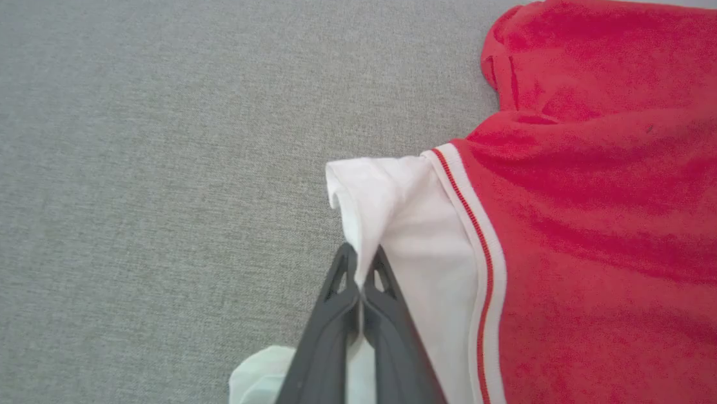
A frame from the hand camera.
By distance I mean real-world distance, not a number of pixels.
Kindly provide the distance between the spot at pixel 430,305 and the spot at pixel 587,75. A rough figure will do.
The distance is about 19 cm.
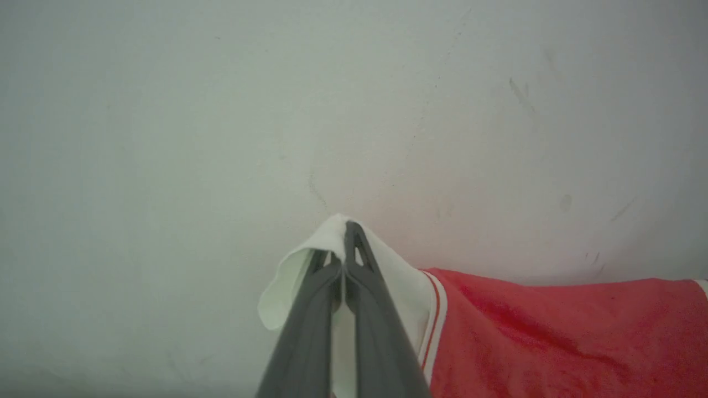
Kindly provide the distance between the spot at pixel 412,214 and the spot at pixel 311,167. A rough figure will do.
The distance is about 7 cm.
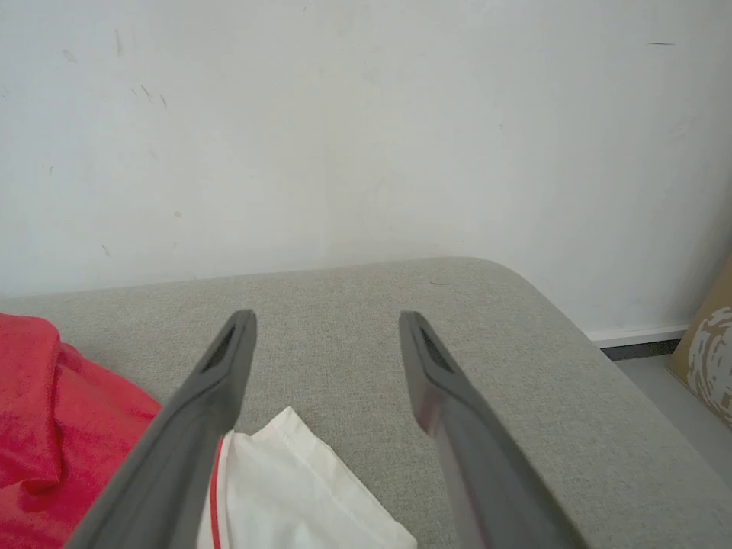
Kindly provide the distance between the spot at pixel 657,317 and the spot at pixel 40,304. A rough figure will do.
The distance is about 100 cm.
